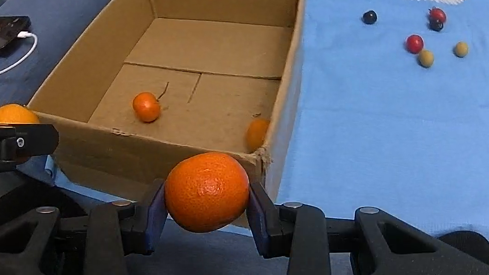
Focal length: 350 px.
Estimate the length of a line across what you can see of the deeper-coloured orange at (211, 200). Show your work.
Physical span ≈ 3.0 cm
Edge pixels: (190, 157), (224, 226)
Span in pixels = √((224 − 190)² + (226 − 157)²) = 77 px
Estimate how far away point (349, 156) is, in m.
0.41
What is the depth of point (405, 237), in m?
0.07
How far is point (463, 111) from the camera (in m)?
0.41
